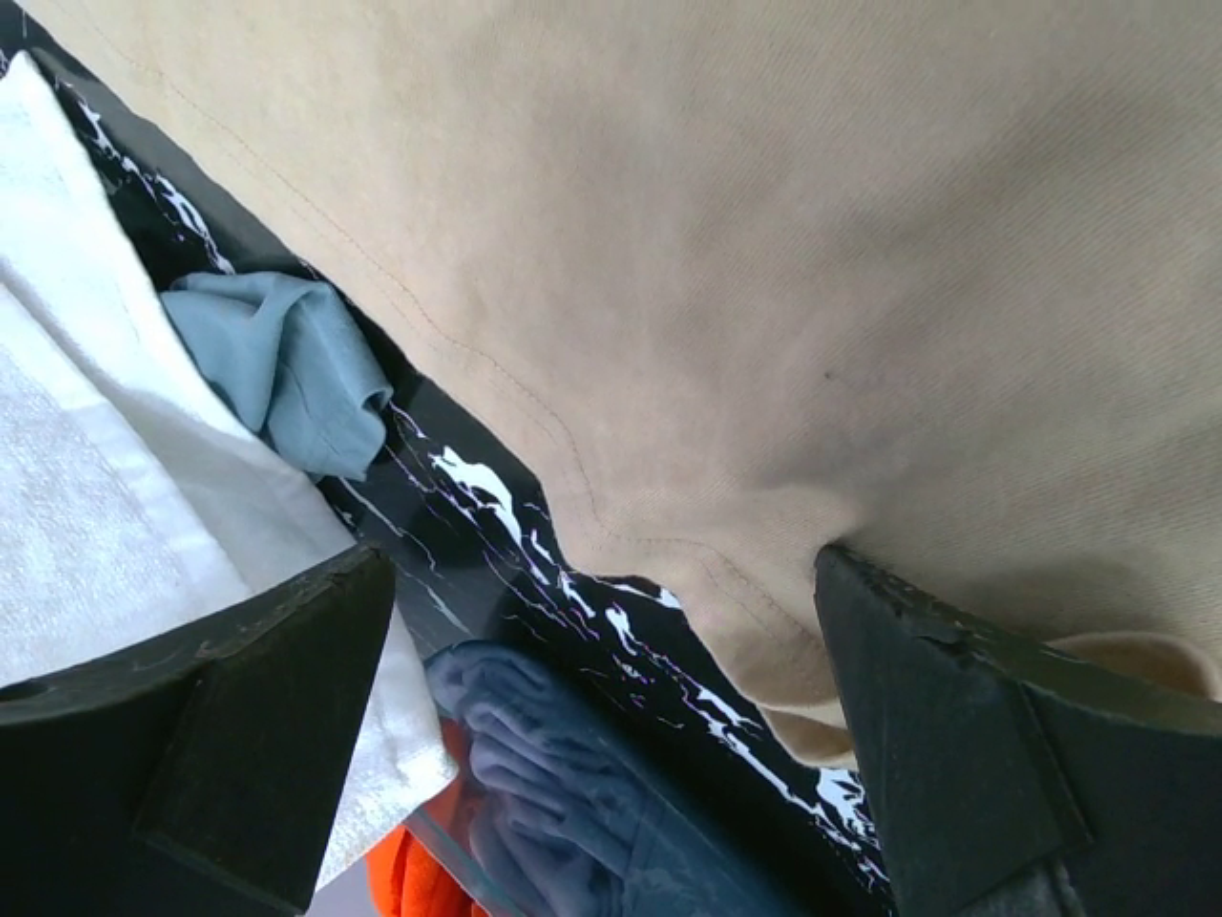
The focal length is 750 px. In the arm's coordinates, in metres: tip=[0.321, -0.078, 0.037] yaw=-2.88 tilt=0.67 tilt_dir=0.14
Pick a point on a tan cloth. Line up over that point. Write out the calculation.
Tan cloth: at (787, 276)
Going straight down, the gripper lands at: (675, 491)
Error right in the picture ≈ 0.015 m
Error up in the picture ≈ 0.058 m
Picture right, in the arm's axes = (cos(yaw), sin(yaw)) = (cos(-2.88), sin(-2.88)) = (-0.966, -0.259)
Picture up, in the arm's axes = (-sin(yaw), cos(yaw)) = (0.259, -0.966)
Move = error right · picture right + error up · picture up = 0.015 · (-0.966, -0.259) + 0.058 · (0.259, -0.966) = (0.001, -0.060) m
Goal = tip + move = (0.321, -0.078) + (0.001, -0.060) = (0.322, -0.138) m
Length of the move = √(0.001² + (-0.060)²) = 0.060 m
Lined up already (within 0.02 m)? 0.060 ≥ 0.02, so no
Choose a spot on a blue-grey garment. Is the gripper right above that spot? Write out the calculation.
Blue-grey garment: at (277, 344)
Going straight down, the gripper lands at: (675, 491)
Error right in the picture ≈ -0.154 m
Error up in the picture ≈ -0.028 m (as if seen from straight overhead; perspective puts the point's pixel above the landing spot)
Picture right, in the arm's axes = (cos(yaw), sin(yaw)) = (cos(-2.88), sin(-2.88)) = (-0.966, -0.259)
Picture up, in the arm's axes = (-sin(yaw), cos(yaw)) = (0.259, -0.966)
Move = error right · picture right + error up · picture up = -0.154 · (-0.966, -0.259) + (-0.028) · (0.259, -0.966) = (0.142, 0.067) m
Goal = tip + move = (0.321, -0.078) + (0.142, 0.067) = (0.463, -0.011) m
Length of the move = √(0.142² + 0.067²) = 0.157 m
Lined up (within 0.02 m)? 0.157 ≥ 0.02, so no
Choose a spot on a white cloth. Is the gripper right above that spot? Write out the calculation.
White cloth: at (149, 514)
Going straight down, the gripper lands at: (675, 491)
Error right in the picture ≈ -0.177 m
Error up in the picture ≈ -0.080 m
Picture right, in the arm's axes = (cos(yaw), sin(yaw)) = (cos(-2.88), sin(-2.88)) = (-0.966, -0.259)
Picture up, in the arm's axes = (-sin(yaw), cos(yaw)) = (0.259, -0.966)
Move = error right · picture right + error up · picture up = -0.177 · (-0.966, -0.259) + (-0.080) · (0.259, -0.966) = (0.150, 0.123) m
Goal = tip + move = (0.321, -0.078) + (0.150, 0.123) = (0.471, 0.045) m
Length of the move = √(0.150² + 0.123²) = 0.194 m
Lined up (within 0.02 m)? 0.194 ≥ 0.02, so no
